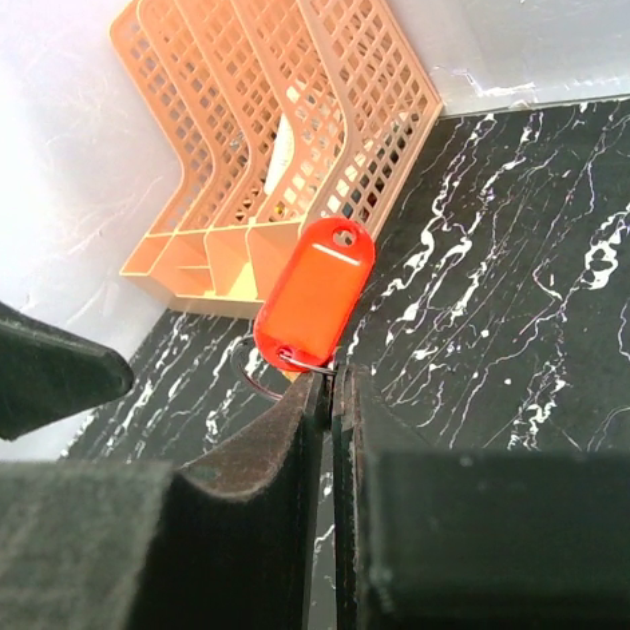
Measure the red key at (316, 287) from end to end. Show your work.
Physical span ≈ 4.6 cm
Edge pixels: (279, 368), (348, 220)
Apparent span = √((348 - 279)² + (368 - 220)²) = 163 px
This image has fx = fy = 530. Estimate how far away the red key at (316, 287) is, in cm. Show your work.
Depth = focal length · physical span / apparent span = 530 · 4.6 / 163 = 15.0 cm
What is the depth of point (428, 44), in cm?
57.9
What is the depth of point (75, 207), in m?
0.678
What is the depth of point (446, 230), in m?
0.502
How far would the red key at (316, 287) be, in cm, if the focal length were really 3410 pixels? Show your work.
Depth = focal length · physical span / apparent span = 3410 · 4.6 / 163 = 96.2 cm
